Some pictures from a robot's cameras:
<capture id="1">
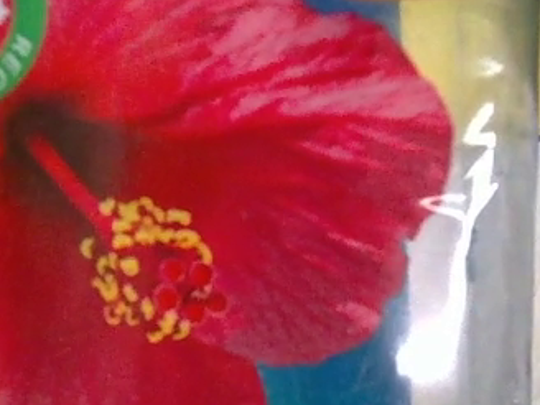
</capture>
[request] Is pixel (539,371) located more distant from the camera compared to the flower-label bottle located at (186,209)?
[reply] yes
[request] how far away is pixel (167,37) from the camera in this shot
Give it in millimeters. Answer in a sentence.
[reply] The distance from the camera to pixel (167,37) is 48 mm.
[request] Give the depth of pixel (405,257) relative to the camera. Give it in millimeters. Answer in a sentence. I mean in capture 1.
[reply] Looking through the camera, pixel (405,257) is about 50 mm away.
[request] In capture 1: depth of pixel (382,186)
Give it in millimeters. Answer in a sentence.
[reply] The camera is separated from pixel (382,186) by 50 mm.
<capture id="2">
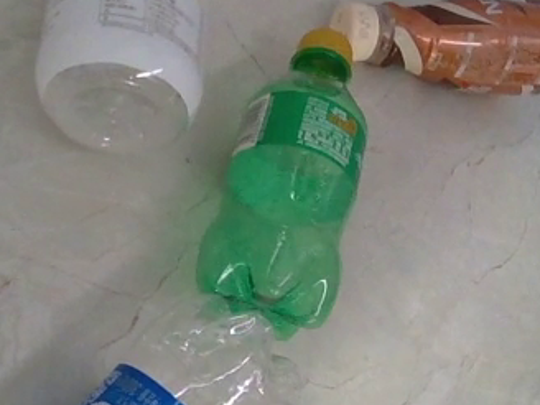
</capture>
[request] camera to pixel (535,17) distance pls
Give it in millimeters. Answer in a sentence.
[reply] From where the picture was taken, pixel (535,17) is about 420 mm away.
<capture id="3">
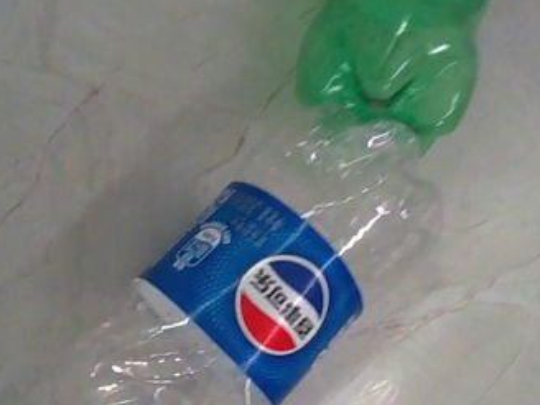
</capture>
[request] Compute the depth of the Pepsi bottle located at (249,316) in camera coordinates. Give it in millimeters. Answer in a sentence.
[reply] The Pepsi bottle located at (249,316) is at a depth of 167 mm.
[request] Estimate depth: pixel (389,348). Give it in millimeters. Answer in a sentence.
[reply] Pixel (389,348) appears at a camera distance of 247 mm.
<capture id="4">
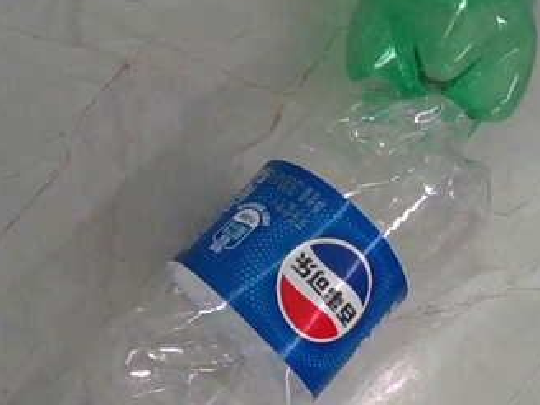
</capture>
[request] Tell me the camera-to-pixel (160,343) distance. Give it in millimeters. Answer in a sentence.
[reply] Pixel (160,343) lies at roughly 156 mm from the camera.
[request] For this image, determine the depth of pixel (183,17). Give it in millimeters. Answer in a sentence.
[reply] The z-distance from the camera to pixel (183,17) is 227 mm.
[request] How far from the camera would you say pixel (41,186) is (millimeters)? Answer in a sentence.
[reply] Along the camera's viewing axis, pixel (41,186) is 197 mm out.
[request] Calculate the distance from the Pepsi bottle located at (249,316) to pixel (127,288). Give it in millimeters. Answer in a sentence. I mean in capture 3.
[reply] Measured in 3D, the distance from the Pepsi bottle located at (249,316) to pixel (127,288) is 61 mm.
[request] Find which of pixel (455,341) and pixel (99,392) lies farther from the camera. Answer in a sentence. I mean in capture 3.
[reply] Checking pixel (455,341) against pixel (99,392), the farther from the camera turns out to be pixel (455,341).
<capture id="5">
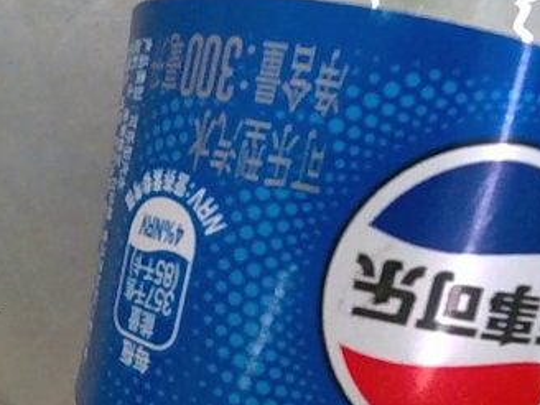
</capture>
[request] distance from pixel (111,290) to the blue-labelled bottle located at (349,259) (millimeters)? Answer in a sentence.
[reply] The vector from pixel (111,290) to the blue-labelled bottle located at (349,259) has a length of 24 mm.
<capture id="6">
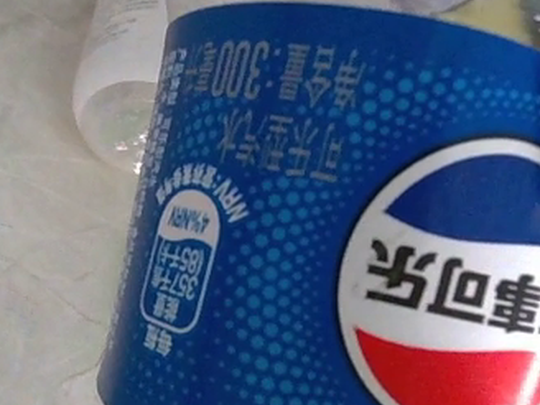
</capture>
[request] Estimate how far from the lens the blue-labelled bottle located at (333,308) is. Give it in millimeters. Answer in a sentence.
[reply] From the lens, the blue-labelled bottle located at (333,308) is about 53 mm away.
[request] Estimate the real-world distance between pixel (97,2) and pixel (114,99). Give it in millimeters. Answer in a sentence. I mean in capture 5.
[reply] The distance of pixel (97,2) from pixel (114,99) is about 15 mm.
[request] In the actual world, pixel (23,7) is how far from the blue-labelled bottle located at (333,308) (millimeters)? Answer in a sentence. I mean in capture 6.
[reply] distance from pixel (23,7) to the blue-labelled bottle located at (333,308) is roughly 249 mm
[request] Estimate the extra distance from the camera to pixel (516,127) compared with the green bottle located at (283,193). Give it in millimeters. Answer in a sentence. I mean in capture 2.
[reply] Relative to the camera, pixel (516,127) is deeper than the green bottle located at (283,193) by 206 mm.
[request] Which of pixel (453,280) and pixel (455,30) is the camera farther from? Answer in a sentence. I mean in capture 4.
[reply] Seen from the camera, of pixel (453,280) and pixel (455,30) the further one is pixel (453,280).
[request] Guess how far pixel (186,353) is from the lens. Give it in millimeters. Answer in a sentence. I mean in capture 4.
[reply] The camera sees pixel (186,353) at a depth of 156 mm.
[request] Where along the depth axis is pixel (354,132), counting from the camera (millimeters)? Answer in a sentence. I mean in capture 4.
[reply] The distance from the camera to pixel (354,132) is 180 mm.
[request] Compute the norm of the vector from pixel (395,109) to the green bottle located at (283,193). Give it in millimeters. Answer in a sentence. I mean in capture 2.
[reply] In the real scene, pixel (395,109) and the green bottle located at (283,193) are separated by 170 mm, point to point.
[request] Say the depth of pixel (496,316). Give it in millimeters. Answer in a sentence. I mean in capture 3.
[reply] Pixel (496,316) is at a depth of 272 mm.
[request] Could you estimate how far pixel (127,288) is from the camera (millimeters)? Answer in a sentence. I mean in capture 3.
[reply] Measured from the camera, pixel (127,288) is 211 mm away.
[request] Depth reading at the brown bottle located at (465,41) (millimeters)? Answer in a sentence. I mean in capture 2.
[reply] From where the picture was taken, the brown bottle located at (465,41) is about 398 mm away.
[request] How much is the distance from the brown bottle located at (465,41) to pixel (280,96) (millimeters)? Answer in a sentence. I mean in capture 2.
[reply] A straight line from the brown bottle located at (465,41) to pixel (280,96) would be 161 mm long.
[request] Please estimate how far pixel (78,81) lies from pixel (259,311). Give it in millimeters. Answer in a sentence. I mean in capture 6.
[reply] The direct distance between pixel (78,81) and pixel (259,311) works out to 207 mm.
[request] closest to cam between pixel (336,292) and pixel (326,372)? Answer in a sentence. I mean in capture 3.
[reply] Of pixel (336,292) and pixel (326,372), the lower depth value goes to pixel (336,292).
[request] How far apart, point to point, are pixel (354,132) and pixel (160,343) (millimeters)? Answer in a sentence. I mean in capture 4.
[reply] The distance separating pixel (354,132) and pixel (160,343) is roughly 77 mm.
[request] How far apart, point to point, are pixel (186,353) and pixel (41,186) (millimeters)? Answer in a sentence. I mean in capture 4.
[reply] The 3D distance between pixel (186,353) and pixel (41,186) comes to 75 mm.
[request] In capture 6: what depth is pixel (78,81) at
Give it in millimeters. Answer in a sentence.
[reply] From the lens, pixel (78,81) is about 242 mm away.
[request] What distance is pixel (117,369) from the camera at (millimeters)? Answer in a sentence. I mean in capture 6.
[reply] Along the camera's viewing axis, pixel (117,369) is 62 mm out.
